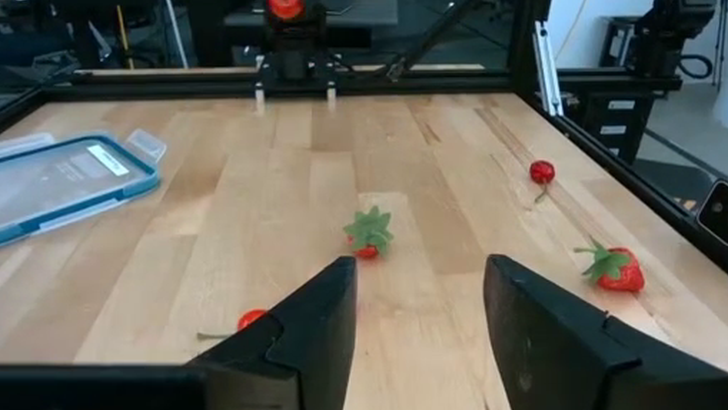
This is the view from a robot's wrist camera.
From the lens, point (351, 23) is about 970 mm away.
A straight line from point (351, 23) to point (680, 137) would be 2752 mm long.
As for point (109, 330) and point (545, 373), the farther away is point (109, 330).
The scene depth at point (458, 323) is 310 mm.
Relative to the camera, point (411, 397) sits at a depth of 261 mm.
